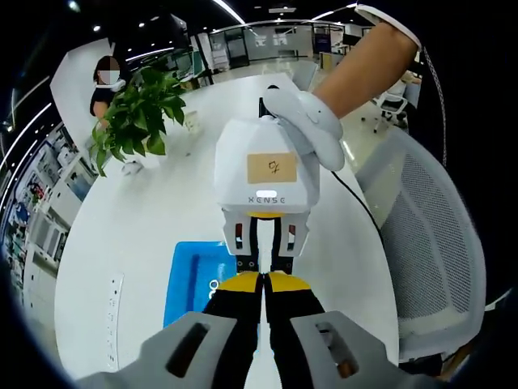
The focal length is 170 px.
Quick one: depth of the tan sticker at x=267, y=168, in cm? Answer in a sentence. Seen from the camera, the tan sticker at x=267, y=168 lies at a depth of 9 cm.
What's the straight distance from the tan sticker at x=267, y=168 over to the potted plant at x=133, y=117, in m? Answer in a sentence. Taking depth into account, the tan sticker at x=267, y=168 and the potted plant at x=133, y=117 are 0.45 m apart.
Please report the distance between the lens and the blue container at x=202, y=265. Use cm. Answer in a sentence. The blue container at x=202, y=265 sits 29 cm from the camera.
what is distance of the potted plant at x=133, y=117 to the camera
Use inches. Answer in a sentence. The potted plant at x=133, y=117 sits 12 in from the camera.
